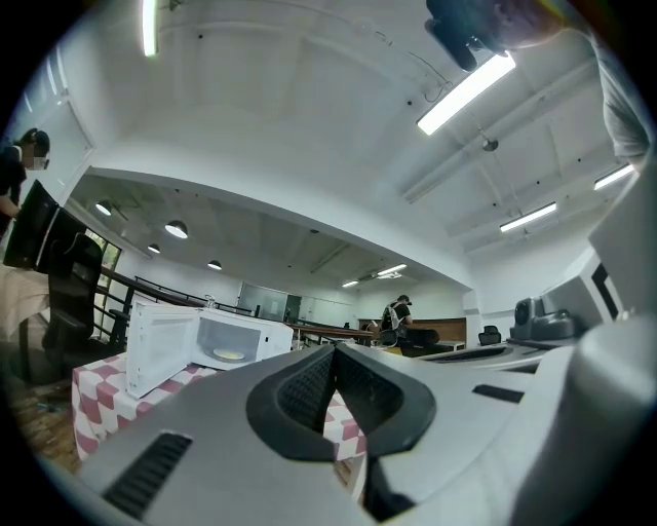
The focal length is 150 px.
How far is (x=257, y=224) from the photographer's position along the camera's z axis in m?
3.921

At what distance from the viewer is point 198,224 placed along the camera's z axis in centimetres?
391.1

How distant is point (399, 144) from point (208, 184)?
2628mm

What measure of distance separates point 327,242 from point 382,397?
172.60 inches

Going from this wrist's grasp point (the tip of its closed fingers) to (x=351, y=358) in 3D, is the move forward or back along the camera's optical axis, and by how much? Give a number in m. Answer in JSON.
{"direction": "back", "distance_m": 0.023}

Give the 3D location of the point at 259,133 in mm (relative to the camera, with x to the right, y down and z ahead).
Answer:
(-1067, -2011, 1778)

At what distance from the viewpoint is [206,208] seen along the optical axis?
3.294 metres

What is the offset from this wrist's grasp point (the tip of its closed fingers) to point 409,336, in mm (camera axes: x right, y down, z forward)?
(723, 595, 1172)

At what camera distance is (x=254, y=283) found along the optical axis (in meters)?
5.176

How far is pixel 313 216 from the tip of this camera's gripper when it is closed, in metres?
1.778

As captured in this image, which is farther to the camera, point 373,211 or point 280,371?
point 373,211

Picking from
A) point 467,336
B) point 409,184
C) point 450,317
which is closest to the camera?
point 409,184

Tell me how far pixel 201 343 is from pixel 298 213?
149.5 cm

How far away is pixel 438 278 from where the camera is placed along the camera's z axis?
286.6 centimetres

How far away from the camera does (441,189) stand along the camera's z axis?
232.3cm

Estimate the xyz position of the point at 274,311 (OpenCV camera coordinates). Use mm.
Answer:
(-2025, 1640, 5345)

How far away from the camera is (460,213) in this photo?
8.767 feet

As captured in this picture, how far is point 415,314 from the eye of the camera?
466.1 cm

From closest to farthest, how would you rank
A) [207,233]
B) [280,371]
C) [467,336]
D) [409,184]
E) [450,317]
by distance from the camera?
[280,371] < [409,184] < [467,336] < [450,317] < [207,233]

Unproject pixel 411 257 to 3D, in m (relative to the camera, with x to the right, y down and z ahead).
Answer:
(1.292, -0.151, 2.315)

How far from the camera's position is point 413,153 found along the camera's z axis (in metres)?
1.951

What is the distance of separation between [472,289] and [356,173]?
3991 millimetres

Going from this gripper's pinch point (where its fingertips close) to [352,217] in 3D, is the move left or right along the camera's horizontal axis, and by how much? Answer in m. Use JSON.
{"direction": "right", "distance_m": 0.291}

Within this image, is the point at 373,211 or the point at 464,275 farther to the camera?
the point at 464,275

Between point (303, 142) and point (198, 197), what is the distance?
295.6cm

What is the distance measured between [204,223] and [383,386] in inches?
219.68

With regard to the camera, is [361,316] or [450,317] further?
[361,316]
